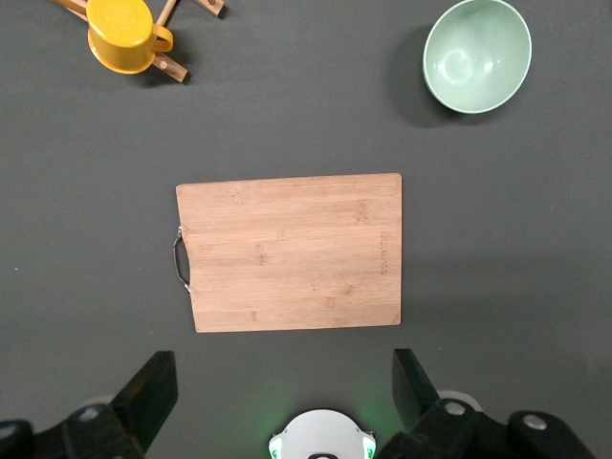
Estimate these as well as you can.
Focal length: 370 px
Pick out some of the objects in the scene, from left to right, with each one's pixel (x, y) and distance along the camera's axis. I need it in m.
yellow mug: [123, 35]; 0.409 m
wooden cutting board: [310, 251]; 0.563 m
light green bowl: [478, 54]; 0.496 m

